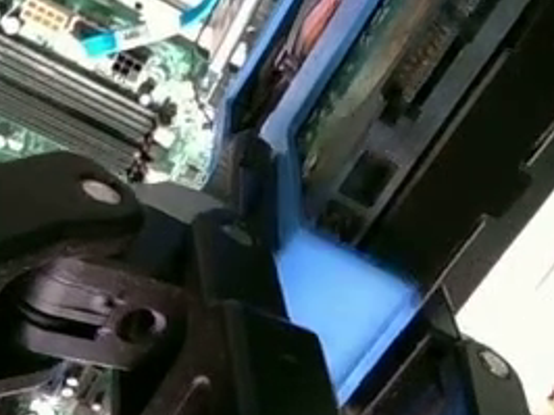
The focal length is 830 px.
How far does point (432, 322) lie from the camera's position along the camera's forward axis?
5.20 inches

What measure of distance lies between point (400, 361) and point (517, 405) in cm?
2.2

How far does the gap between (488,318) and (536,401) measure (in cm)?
7.3

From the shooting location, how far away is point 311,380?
8.9 centimetres

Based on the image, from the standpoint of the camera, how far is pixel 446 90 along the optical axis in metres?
0.138

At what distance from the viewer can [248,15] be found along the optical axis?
0.838 ft

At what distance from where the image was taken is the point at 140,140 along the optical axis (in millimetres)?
393

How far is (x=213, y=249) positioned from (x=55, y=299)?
0.023m

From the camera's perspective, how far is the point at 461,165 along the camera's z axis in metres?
0.140

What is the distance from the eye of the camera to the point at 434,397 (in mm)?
123

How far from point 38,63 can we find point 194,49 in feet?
0.233

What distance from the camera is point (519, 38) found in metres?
0.134

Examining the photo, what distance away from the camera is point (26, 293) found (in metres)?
0.102

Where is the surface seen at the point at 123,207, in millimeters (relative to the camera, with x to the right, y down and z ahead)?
(-20, 0, 109)

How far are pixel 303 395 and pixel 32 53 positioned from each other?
32.2cm

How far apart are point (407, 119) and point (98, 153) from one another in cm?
27.6

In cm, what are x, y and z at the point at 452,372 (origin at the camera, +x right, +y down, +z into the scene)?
(2.6, 2.5, 12.2)

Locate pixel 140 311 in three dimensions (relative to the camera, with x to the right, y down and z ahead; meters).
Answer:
(-0.019, 0.014, 0.112)
